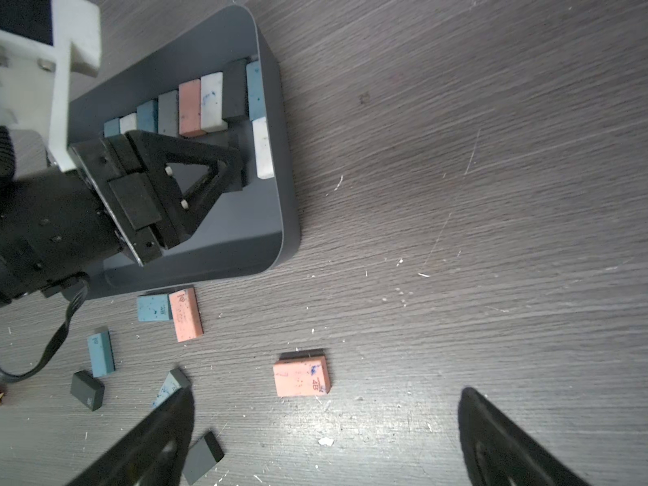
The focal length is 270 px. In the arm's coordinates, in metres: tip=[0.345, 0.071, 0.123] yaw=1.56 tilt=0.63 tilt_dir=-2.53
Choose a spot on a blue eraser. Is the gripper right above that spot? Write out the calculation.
Blue eraser: at (99, 346)
Spot straight below the gripper: (395, 325)
Offset right in the image: about -0.336 m
Offset up in the image: about -0.055 m
Image right, in the arm's axes = (cos(yaw), sin(yaw)) = (cos(1.56), sin(1.56)) = (0.011, 1.000)
Image up, in the arm's axes = (-sin(yaw), cos(yaw)) = (-1.000, 0.011)
Move = offset right * image right + offset up * image up = -0.336 * (0.011, 1.000) + (-0.055) * (-1.000, 0.011) = (0.051, -0.337) m
Goal = tip + move = (0.345, 0.071) + (0.051, -0.337) = (0.396, -0.266) m
Distance to move = sqrt(0.051^2 + (-0.337)^2) = 0.341 m
Lined up (within 0.02 m)? 0.341 >= 0.02, so no
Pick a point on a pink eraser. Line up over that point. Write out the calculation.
Pink eraser: at (302, 373)
Spot straight below the gripper: (395, 325)
Offset right in the image: about -0.072 m
Offset up in the image: about -0.041 m
Image right, in the arm's axes = (cos(yaw), sin(yaw)) = (cos(1.56), sin(1.56)) = (0.011, 1.000)
Image up, in the arm's axes = (-sin(yaw), cos(yaw)) = (-1.000, 0.011)
Move = offset right * image right + offset up * image up = -0.072 * (0.011, 1.000) + (-0.041) * (-1.000, 0.011) = (0.040, -0.072) m
Goal = tip + move = (0.345, 0.071) + (0.040, -0.072) = (0.385, -0.001) m
Distance to move = sqrt(0.040^2 + (-0.072)^2) = 0.082 m
Lined up already (within 0.02 m)? 0.082 >= 0.02, so no
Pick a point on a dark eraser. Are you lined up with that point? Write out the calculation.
Dark eraser: at (86, 387)
Spot straight below the gripper: (395, 325)
Offset right in the image: about -0.362 m
Offset up in the image: about -0.103 m
Image right, in the arm's axes = (cos(yaw), sin(yaw)) = (cos(1.56), sin(1.56)) = (0.011, 1.000)
Image up, in the arm's axes = (-sin(yaw), cos(yaw)) = (-1.000, 0.011)
Move = offset right * image right + offset up * image up = -0.362 * (0.011, 1.000) + (-0.103) * (-1.000, 0.011) = (0.099, -0.363) m
Goal = tip + move = (0.345, 0.071) + (0.099, -0.363) = (0.444, -0.292) m
Distance to move = sqrt(0.099^2 + (-0.363)^2) = 0.376 m
Lined up (within 0.02 m)? 0.376 >= 0.02, so no
